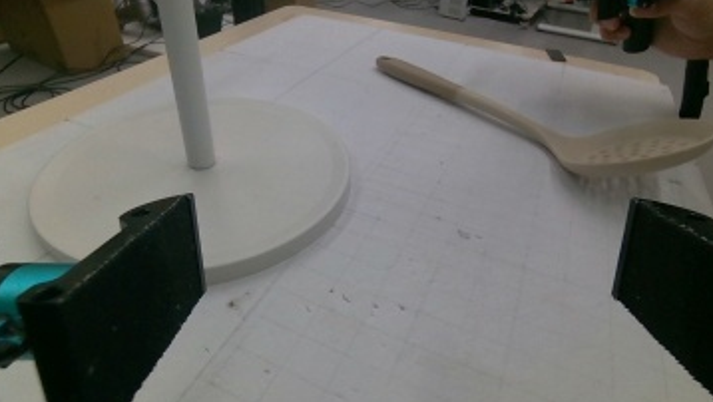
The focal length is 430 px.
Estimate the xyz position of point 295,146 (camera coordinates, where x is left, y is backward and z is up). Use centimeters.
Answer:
(4.7, -33.4, 4.2)

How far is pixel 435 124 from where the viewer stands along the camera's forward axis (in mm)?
398

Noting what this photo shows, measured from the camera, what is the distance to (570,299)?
24.1cm

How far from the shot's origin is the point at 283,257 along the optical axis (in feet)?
0.831

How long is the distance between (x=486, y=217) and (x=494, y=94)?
21.6cm

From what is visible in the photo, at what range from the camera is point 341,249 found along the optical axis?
264 millimetres

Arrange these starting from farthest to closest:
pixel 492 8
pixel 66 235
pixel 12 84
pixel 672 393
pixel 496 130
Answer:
1. pixel 492 8
2. pixel 12 84
3. pixel 496 130
4. pixel 66 235
5. pixel 672 393

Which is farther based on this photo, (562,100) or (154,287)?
(562,100)

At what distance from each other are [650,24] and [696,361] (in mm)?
418

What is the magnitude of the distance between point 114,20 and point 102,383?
92.41 inches

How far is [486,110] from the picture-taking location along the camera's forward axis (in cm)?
41.7

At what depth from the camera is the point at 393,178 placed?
0.327 metres

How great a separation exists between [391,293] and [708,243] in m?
0.179

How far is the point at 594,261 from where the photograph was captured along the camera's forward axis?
0.266 m

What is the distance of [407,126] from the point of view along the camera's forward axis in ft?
1.289

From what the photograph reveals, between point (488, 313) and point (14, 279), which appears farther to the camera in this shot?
point (488, 313)

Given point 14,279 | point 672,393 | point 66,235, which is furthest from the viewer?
point 66,235

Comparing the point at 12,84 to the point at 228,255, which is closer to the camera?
the point at 228,255

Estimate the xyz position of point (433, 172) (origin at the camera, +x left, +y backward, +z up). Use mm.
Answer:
(-60, -336, 23)

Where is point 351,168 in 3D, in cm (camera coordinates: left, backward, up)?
(0.4, -33.3, 2.5)

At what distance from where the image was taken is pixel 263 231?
25.6cm

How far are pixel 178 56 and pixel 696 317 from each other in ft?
0.878

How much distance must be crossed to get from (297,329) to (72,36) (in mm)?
2180
